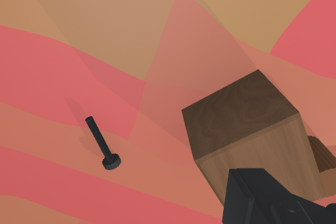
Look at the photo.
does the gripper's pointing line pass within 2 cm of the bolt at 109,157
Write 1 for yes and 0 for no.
1
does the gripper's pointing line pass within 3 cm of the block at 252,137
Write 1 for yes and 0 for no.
0
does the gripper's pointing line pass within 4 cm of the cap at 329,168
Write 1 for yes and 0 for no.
0
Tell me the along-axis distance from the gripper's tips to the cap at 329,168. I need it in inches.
1.1
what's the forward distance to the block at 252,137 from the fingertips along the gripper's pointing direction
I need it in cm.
0.6
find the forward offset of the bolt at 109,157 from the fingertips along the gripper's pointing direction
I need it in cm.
4.8
